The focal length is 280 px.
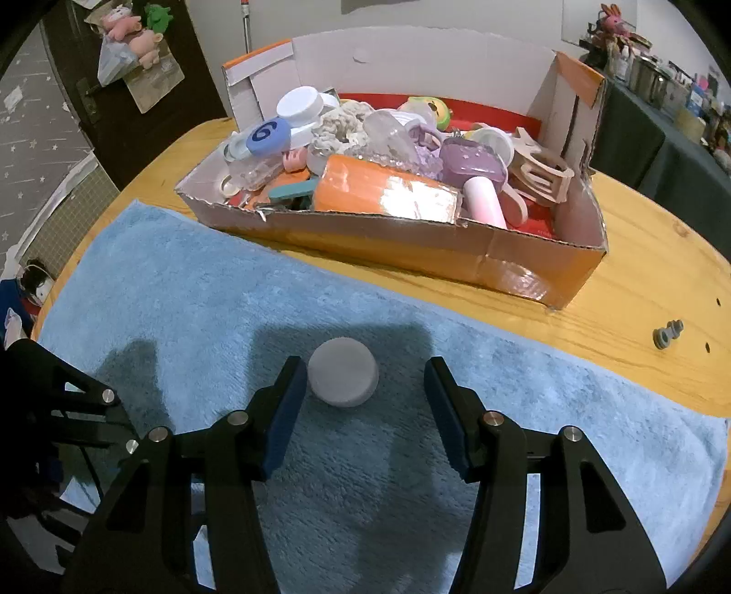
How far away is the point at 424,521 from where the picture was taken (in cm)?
8.7

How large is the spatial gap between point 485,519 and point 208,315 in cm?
17.4

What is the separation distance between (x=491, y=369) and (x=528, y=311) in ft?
0.149

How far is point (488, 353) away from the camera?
0.124m

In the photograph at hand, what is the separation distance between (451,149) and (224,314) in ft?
0.536

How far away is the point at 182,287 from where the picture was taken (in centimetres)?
17.5

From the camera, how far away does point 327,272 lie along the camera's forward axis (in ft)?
0.540

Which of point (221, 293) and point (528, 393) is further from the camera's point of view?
point (221, 293)

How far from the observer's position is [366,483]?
10.0 centimetres

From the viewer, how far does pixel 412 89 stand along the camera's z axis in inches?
9.16

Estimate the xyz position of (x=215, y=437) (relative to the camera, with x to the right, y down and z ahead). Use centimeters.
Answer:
(-4.2, 4.1, 6.4)

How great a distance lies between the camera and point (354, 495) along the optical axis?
0.097m

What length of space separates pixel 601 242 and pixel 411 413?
0.386 ft

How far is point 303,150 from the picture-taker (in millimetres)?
167

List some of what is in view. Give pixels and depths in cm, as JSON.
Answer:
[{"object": "cardboard box", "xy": [411, 248], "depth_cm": 13.3}, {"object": "white round cap", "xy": [341, 378], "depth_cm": 11.7}, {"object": "blue towel", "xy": [182, 292], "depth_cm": 17.3}]

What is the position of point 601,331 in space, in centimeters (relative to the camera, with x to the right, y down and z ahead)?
(14.2, 2.4, 12.3)

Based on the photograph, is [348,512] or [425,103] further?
[425,103]

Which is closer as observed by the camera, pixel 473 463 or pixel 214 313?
pixel 473 463
